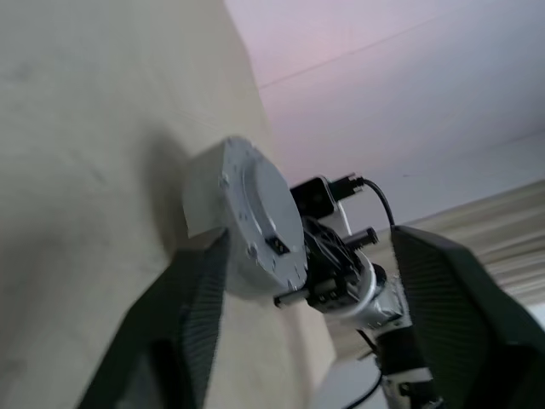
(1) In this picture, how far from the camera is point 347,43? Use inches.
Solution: 36.5 in, roughly.
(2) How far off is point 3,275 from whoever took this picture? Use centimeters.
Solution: Maybe 8.9 cm.
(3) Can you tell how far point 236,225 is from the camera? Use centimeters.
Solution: It's roughly 15.7 cm from the lens.
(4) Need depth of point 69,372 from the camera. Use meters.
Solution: 0.098 m, roughly.
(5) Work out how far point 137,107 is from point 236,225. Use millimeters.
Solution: ~94 mm
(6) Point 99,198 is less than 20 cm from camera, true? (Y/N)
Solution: Y
